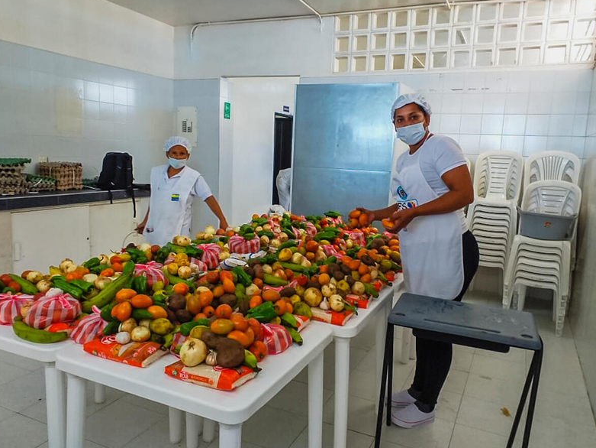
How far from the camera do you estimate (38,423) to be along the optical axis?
2.31 metres

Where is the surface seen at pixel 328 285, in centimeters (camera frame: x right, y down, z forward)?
(12, 23, 183)

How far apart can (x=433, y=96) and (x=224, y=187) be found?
9.12ft

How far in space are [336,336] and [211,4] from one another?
14.9 feet

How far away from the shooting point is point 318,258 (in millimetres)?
2299

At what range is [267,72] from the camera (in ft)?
18.5

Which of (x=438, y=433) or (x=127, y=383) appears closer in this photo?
(x=127, y=383)

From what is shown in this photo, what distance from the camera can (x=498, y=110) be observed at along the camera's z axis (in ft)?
15.3

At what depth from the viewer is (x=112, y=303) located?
158cm

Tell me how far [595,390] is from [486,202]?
82.8 inches

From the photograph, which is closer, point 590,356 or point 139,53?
point 590,356

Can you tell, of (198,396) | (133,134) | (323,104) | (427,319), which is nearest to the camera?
(198,396)

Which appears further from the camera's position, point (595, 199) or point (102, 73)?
point (102, 73)

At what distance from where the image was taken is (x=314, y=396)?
1.71 meters

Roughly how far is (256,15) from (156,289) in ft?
15.1

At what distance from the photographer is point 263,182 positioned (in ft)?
23.5

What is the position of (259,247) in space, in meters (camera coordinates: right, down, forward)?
(-0.21, 0.13, 2.58)

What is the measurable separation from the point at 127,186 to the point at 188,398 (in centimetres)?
405

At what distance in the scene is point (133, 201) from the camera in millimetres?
4887

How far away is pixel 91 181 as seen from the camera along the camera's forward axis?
4984 millimetres

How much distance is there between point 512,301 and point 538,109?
5.96 feet

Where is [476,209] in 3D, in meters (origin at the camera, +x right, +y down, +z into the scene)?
(1.67, -0.13, 4.48)

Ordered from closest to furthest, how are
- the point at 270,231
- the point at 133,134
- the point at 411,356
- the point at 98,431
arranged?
the point at 98,431, the point at 270,231, the point at 411,356, the point at 133,134
